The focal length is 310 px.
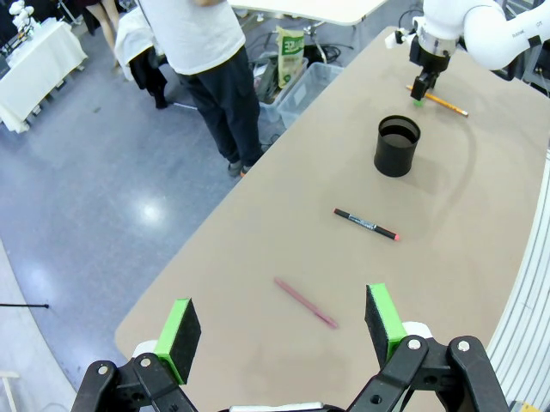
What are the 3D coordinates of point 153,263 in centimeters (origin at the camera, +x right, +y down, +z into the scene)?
(-69.7, 30.0, 167.2)

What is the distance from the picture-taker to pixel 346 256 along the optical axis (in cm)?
55.6

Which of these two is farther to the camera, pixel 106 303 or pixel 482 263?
pixel 106 303

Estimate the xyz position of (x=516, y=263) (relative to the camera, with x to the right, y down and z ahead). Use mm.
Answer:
(473, 103, 479)

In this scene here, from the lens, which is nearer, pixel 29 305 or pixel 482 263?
pixel 482 263

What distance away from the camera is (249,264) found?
580 mm

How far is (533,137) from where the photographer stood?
59.2 cm

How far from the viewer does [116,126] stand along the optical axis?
233.4cm

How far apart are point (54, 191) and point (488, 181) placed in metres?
2.79

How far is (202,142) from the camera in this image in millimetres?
2028

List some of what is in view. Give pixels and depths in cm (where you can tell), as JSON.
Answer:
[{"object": "clear bin", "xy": [301, 81]}, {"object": "reddish pencil", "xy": [306, 302], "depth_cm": 52.8}, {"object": "black pen", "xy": [367, 223], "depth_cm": 56.9}]

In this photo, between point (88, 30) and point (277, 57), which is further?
point (88, 30)

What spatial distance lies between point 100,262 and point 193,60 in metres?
1.38

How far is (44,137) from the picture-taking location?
8.430 ft

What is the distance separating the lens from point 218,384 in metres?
0.48

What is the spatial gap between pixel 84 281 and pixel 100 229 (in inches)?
14.51

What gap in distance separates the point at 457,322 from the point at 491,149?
0.41m

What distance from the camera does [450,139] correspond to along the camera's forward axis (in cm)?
63.1
